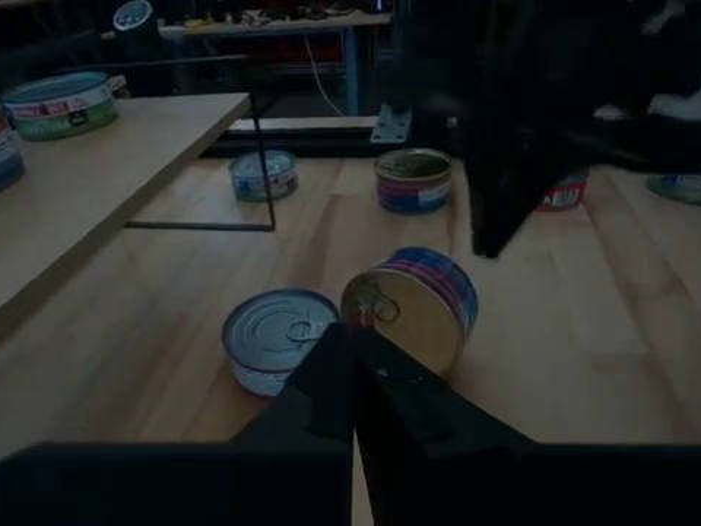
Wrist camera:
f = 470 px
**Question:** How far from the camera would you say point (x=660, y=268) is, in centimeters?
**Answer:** Point (x=660, y=268) sits about 42.3 centimeters away.

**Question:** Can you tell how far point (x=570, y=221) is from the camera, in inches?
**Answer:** 19.4 inches, roughly.

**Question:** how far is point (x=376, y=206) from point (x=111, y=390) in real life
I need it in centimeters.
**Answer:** Approximately 33.4 centimeters.

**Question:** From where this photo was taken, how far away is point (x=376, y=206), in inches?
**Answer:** Somewhere near 21.4 inches.

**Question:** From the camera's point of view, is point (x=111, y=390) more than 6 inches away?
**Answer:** Yep.

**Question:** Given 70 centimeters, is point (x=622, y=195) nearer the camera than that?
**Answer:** Yep.

